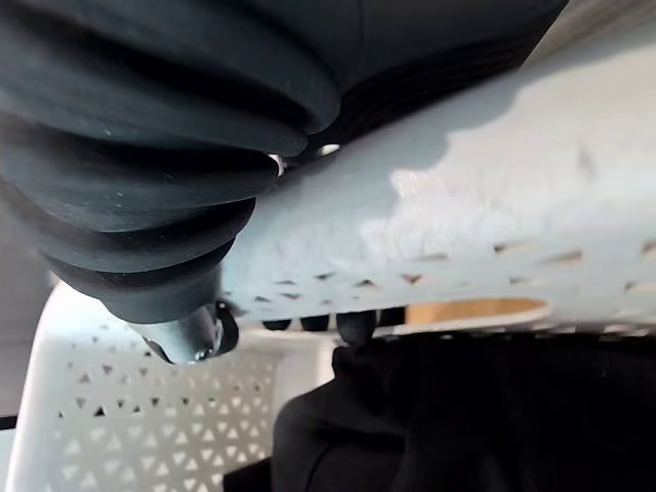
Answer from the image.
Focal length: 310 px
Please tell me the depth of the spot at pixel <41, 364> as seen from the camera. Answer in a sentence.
I'd estimate 139 millimetres.
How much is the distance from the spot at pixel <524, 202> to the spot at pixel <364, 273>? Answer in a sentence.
It comes to 33 millimetres.
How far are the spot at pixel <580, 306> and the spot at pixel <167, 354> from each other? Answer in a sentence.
The distance is about 111 millimetres.
